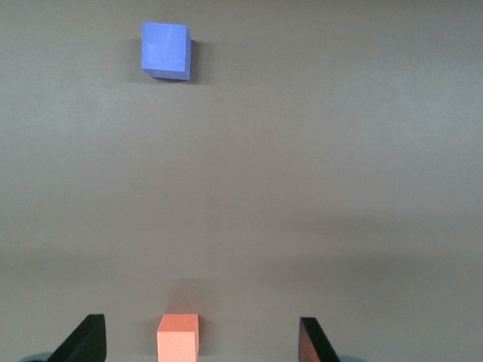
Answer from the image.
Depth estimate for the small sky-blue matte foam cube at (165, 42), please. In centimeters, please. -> Close to 44.6cm.
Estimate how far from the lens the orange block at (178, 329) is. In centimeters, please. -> That's 53.3cm.
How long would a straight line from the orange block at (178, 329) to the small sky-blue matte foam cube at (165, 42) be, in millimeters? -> My estimate is 432mm.
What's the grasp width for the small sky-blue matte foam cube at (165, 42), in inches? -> Looks like 2.7in.
